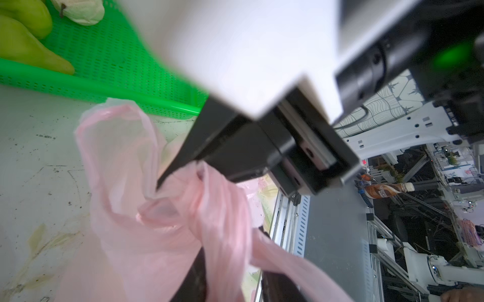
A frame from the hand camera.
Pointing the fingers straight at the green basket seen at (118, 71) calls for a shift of 9.1 inches left and 2.4 inches up.
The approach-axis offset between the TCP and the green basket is 11.5 inches.
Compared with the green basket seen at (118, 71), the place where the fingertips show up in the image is lower.
